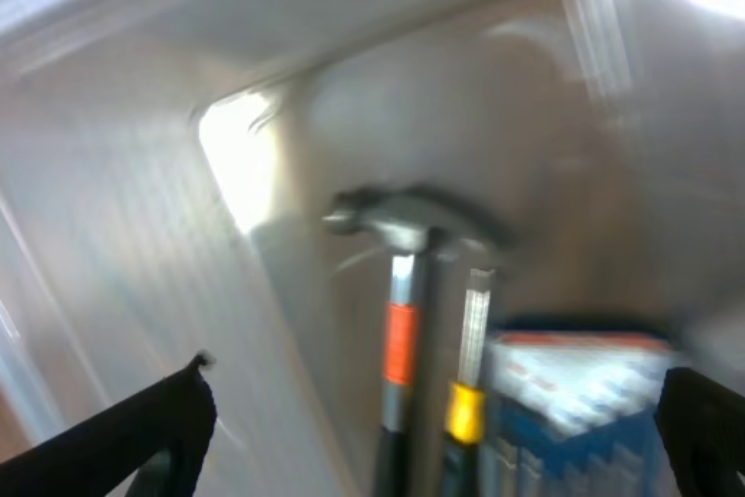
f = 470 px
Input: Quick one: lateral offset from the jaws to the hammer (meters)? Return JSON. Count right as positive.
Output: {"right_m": -0.005}
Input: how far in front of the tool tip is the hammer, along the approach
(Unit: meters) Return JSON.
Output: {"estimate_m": 0.108}
